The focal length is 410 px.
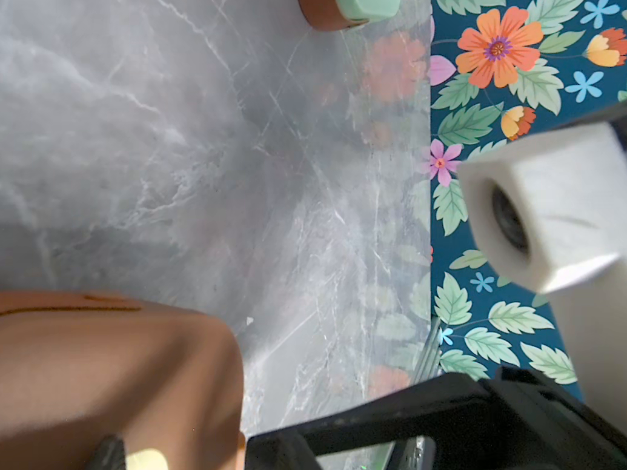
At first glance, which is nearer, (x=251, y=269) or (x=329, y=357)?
(x=251, y=269)

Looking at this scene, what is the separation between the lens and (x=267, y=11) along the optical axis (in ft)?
0.548

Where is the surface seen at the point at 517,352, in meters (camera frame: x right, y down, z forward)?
(0.255, 0.145, 0.631)

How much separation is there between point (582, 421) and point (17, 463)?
0.140m

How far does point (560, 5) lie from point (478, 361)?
423 millimetres

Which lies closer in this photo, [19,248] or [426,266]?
[19,248]

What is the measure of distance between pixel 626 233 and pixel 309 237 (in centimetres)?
13.1

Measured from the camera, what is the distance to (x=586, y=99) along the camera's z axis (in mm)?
538

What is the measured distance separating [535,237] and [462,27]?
1.715 ft

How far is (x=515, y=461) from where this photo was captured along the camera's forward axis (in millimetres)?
135

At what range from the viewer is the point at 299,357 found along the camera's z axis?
0.702 feet

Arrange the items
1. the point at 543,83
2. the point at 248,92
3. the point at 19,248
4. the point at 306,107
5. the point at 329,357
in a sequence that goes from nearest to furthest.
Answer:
the point at 19,248 < the point at 248,92 < the point at 306,107 < the point at 329,357 < the point at 543,83

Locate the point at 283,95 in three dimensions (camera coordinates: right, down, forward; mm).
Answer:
(-15, -58, 182)

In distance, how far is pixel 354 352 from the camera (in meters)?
0.294

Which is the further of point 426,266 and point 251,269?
point 426,266

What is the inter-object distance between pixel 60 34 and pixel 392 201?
12.19 inches

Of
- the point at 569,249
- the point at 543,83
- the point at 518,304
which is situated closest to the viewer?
the point at 569,249

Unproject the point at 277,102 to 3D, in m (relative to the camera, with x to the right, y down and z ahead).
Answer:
(-0.017, -0.054, 0.177)

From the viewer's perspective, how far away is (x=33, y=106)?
78 mm

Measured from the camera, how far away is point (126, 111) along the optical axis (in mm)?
103

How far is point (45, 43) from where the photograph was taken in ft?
0.262

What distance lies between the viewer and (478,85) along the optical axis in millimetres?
564

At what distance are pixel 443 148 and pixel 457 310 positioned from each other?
0.699 feet
